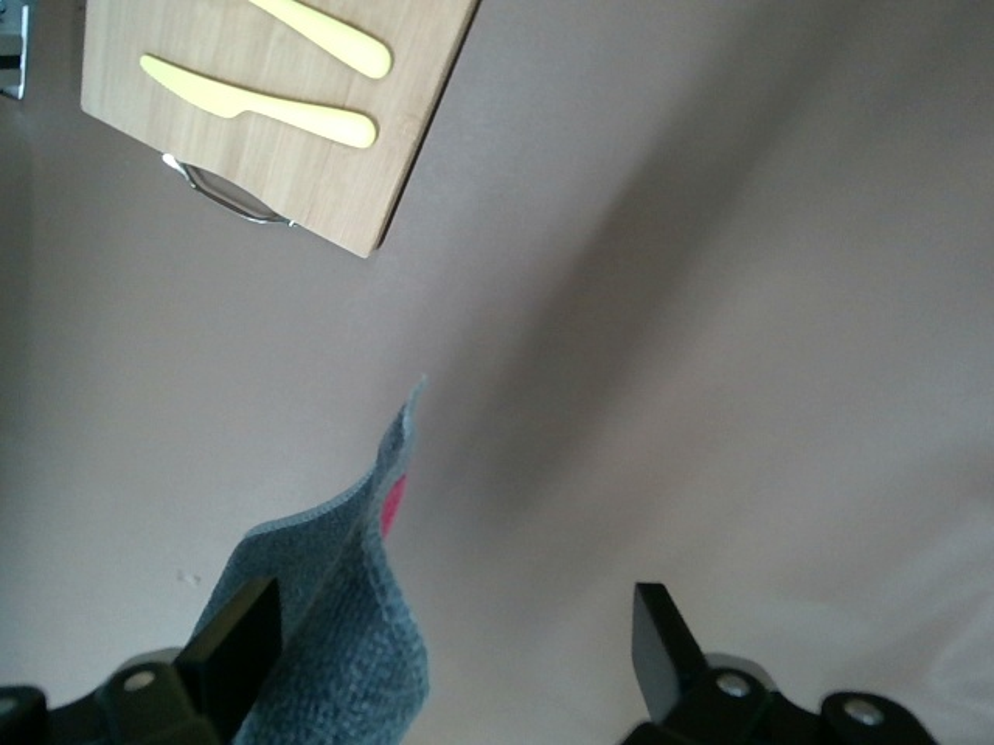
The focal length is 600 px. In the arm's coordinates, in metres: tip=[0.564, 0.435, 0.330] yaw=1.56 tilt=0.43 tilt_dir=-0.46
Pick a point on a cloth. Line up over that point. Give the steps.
Cloth: pixel (347, 682)
Going straight down, the gripper lands at: (461, 593)
Error right in the picture ≈ -0.018 m
Error up in the picture ≈ 0.008 m (as if seen from straight overhead; perspective puts the point's pixel below the landing spot)
Picture right, in the arm's axes = (cos(yaw), sin(yaw)) = (cos(1.56), sin(1.56)) = (0.011, 1.000)
Picture up, in the arm's axes = (-sin(yaw), cos(yaw)) = (-1.000, 0.011)
Move = error right × picture right + error up × picture up = -0.018 × (0.011, 1.000) + 0.008 × (-1.000, 0.011) = (-0.008, -0.018) m
Goal = tip + move = (0.564, 0.435) + (-0.008, -0.018) = (0.556, 0.417) m
Length of the move = √((-0.008)² + (-0.018)²) = 0.01970 m
Lined up before the move (within 0.02 m)? 0.01970 < 0.02, so yes
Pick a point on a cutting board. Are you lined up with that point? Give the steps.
Cutting board: pixel (339, 190)
Going straight down, the gripper lands at: (461, 593)
Error right in the picture ≈ -0.167 m
Error up in the picture ≈ 0.038 m
Picture right, in the arm's axes = (cos(yaw), sin(yaw)) = (cos(1.56), sin(1.56)) = (0.011, 1.000)
Picture up, in the arm's axes = (-sin(yaw), cos(yaw)) = (-1.000, 0.011)
Move = error right × picture right + error up × picture up = -0.167 × (0.011, 1.000) + 0.038 × (-1.000, 0.011) = (-0.040, -0.167) m
Goal = tip + move = (0.564, 0.435) + (-0.040, -0.167) = (0.524, 0.268) m
Length of the move = √((-0.040)² + (-0.167)²) = 0.172 m
Lined up (within 0.02 m)? 0.172 ≥ 0.02, so no
